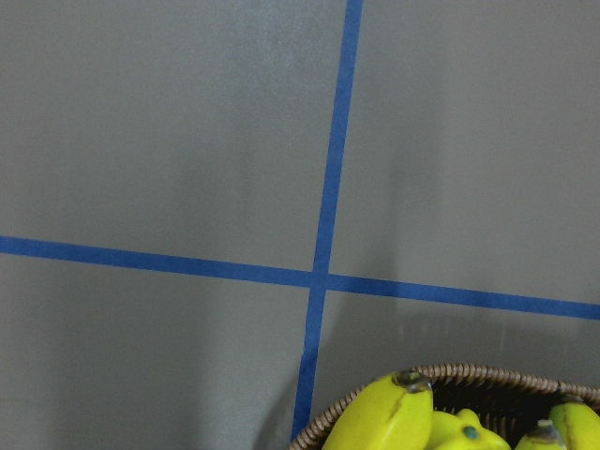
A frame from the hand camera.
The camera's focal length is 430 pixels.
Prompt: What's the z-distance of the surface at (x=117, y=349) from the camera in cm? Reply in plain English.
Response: Its depth is about 25.9 cm.

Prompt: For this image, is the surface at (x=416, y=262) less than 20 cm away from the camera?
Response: no

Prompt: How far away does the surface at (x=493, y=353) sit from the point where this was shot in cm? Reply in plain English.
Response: Looks like 27.9 cm.

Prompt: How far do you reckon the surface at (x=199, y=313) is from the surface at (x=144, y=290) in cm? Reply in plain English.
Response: It's about 3.6 cm.

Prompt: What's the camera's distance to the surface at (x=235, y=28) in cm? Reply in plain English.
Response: It's 26.8 cm away.

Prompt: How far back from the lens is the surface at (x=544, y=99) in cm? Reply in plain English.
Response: It's about 28.4 cm away.

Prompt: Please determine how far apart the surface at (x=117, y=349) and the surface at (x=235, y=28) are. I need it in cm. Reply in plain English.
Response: ~20.8 cm

